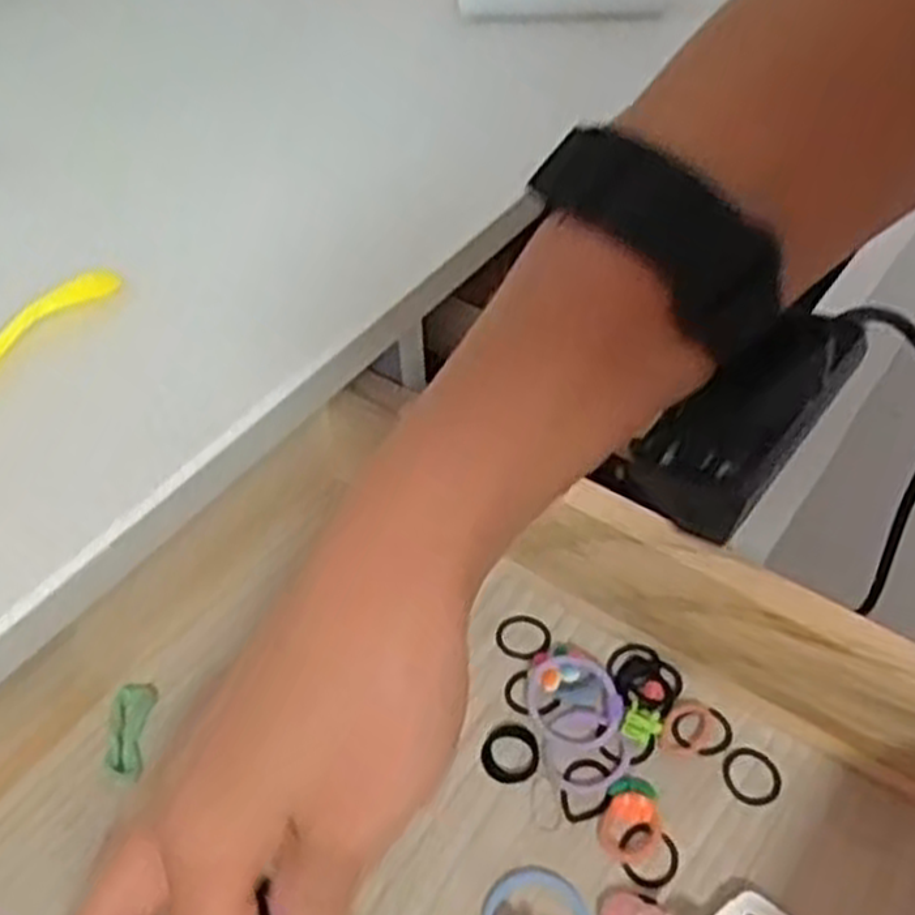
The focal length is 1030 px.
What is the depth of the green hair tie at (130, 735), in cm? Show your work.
Edges: (139, 682), (119, 777)
Real size ≈ 3.6 cm
Size in pixels = √((139 - 119)² + (777 - 682)²) = 97 px
Distance from the camera = focal length × real size / size in pixels = 1030 × 3.6 / 97 = 38.2 cm
